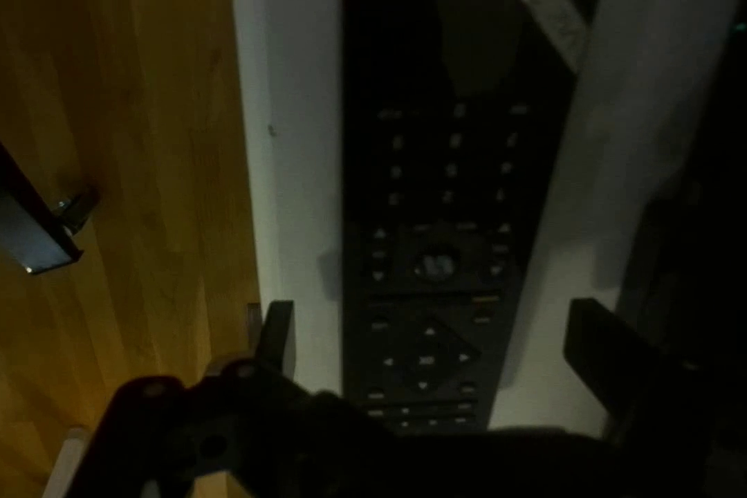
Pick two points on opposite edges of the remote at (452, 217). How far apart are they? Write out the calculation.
Physical size: about 5.9 cm
Edge pixels: (341, 217), (540, 217)
Apparent size = 540 - 341 = 199 px
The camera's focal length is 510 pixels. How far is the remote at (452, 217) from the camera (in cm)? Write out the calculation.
Depth = focal length * physical size / apparent size = 510 * 5.9 / 199 = 15.1 cm
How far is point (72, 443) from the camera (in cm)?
110.1
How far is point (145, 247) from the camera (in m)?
0.862
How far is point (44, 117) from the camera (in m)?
0.733
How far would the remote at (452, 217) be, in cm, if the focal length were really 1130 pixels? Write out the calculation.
Depth = focal length * physical size / apparent size = 1130 * 5.9 / 199 = 33.5 cm
